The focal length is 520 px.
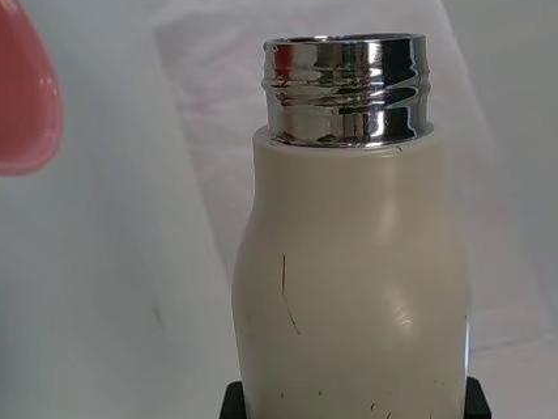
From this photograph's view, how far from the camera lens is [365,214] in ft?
0.370

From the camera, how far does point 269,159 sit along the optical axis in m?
0.119

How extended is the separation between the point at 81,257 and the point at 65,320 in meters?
0.042

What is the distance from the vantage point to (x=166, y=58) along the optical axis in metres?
0.622

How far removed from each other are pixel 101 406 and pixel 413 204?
0.696ft

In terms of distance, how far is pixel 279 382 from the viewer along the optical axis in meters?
0.128

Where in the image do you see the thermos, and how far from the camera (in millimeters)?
(353, 300), 115 millimeters

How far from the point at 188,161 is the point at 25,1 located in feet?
0.725

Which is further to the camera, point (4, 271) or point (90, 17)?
point (90, 17)

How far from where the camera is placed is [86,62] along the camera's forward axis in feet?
1.273

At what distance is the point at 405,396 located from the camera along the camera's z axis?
0.122 m

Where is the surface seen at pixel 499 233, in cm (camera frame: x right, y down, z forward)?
(23.2, 2.5, 51.9)

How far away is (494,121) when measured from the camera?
23.94 inches

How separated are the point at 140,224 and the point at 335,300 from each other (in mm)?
283

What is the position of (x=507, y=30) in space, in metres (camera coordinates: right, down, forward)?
(0.276, -0.216, 0.602)

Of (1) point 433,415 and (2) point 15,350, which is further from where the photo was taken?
(2) point 15,350

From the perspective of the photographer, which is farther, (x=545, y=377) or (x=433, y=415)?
(x=545, y=377)

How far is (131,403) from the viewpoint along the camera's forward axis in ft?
0.938
